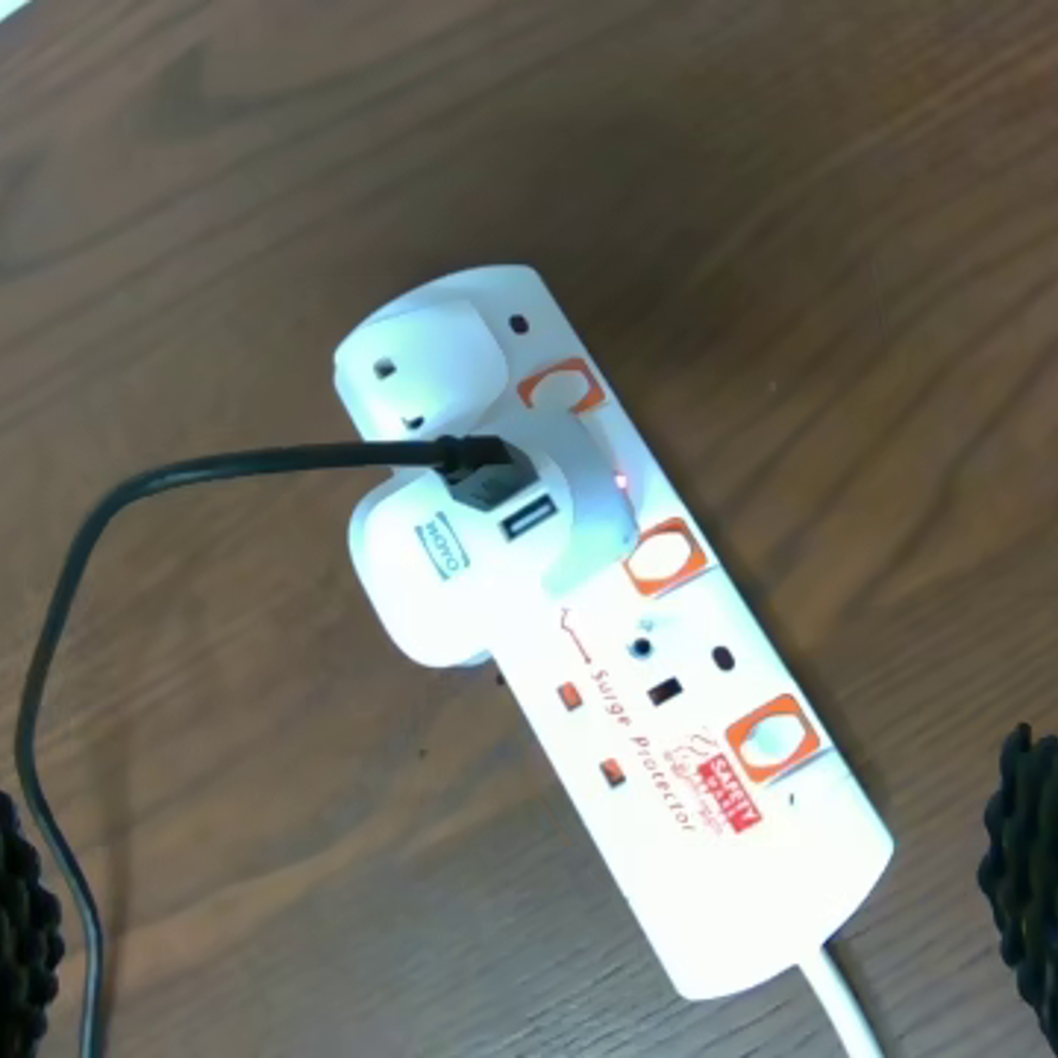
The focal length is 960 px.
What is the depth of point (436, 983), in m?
0.271
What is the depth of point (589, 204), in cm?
30.1
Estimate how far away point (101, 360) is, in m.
0.332
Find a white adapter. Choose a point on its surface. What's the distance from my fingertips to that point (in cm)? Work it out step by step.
Where the fingertips would meet: at (482, 874), depth ~ 9.5 cm
White adapter: at (548, 571), depth ~ 22.6 cm
Ahead = object depth - fingertip depth = 22.6 - 9.5 = 13.1 cm
Right of the fingertips ~ 1.5 cm
Down from the fingertips ~ -2.4 cm
Total distance = sqrt(ahead**2 + right**2 + down**2) = sqrt(13.1**2 + 1.5**2 + (-2.4)**2) = 13.4 cm
